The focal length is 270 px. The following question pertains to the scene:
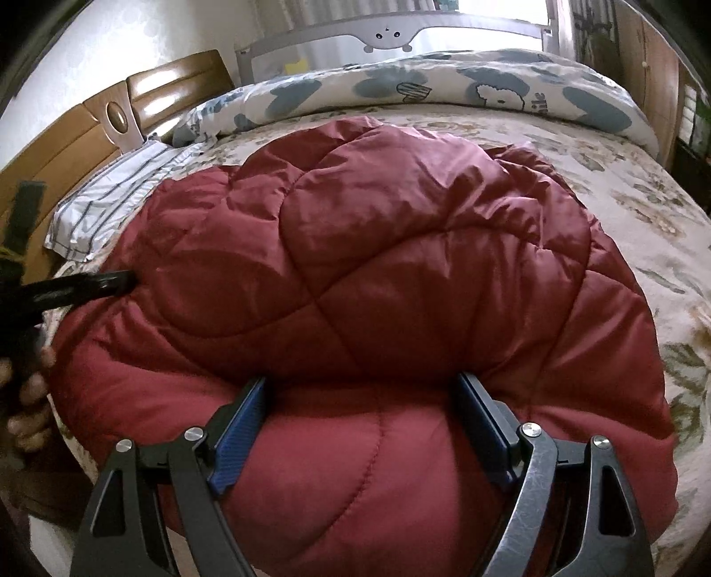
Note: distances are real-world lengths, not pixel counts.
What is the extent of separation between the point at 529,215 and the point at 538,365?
0.072 meters

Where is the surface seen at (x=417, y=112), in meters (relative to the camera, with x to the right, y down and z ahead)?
(0.145, -0.484, 0.562)

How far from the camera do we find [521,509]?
0.041 metres

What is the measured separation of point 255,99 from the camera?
72.3cm

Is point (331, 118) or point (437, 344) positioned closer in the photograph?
point (437, 344)

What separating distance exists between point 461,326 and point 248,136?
34.33 inches

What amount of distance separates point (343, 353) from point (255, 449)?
5.5 centimetres

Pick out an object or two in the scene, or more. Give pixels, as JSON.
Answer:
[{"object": "grey bed rail", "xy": [391, 33]}]

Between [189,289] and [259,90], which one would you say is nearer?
[189,289]

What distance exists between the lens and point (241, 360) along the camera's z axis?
0.120 meters

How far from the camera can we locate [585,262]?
10.1cm

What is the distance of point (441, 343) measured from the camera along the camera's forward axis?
4.41 inches

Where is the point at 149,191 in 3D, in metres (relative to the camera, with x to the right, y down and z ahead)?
(-0.637, -0.336, 0.589)

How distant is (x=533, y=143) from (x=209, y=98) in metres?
1.577

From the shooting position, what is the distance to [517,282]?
0.351ft

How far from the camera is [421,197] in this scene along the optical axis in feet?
0.378

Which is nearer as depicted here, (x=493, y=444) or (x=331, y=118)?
(x=493, y=444)

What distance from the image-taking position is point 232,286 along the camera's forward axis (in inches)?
4.57
